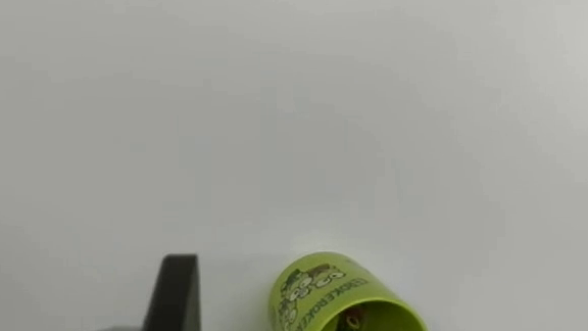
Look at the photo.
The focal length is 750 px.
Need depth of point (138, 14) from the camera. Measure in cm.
48.1 cm
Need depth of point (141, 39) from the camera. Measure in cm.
48.5 cm
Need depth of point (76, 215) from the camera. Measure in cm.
49.6 cm
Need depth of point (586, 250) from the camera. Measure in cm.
61.7 cm
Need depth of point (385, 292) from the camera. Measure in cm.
47.7 cm
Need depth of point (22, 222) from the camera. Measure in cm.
48.7 cm
